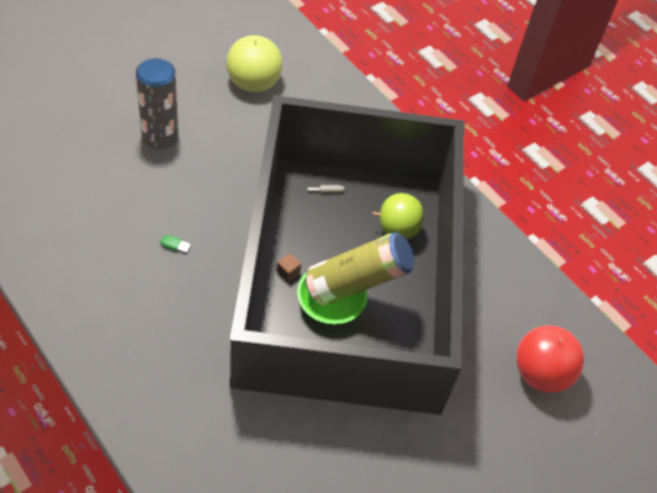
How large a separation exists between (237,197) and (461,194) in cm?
31.8

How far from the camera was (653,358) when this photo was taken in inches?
88.50

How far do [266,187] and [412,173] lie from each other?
267 mm

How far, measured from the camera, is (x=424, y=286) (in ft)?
4.210

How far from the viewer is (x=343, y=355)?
3.554ft

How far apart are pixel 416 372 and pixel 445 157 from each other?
1.218 ft

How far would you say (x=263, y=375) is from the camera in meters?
1.139

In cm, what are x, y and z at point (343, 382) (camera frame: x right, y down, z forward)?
(1.7, 16.0, 113.5)

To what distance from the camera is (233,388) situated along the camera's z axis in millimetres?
1175

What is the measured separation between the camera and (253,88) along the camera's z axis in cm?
142.8

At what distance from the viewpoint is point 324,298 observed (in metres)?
1.215

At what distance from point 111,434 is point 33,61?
2.064 ft

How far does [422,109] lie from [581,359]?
61.24 inches

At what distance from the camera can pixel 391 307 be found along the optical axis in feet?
4.132

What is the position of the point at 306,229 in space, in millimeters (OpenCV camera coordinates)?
(-30, -23, 1319)

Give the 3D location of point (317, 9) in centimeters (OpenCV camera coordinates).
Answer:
(-3.2, -69.8, 283.5)

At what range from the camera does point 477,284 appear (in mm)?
1297
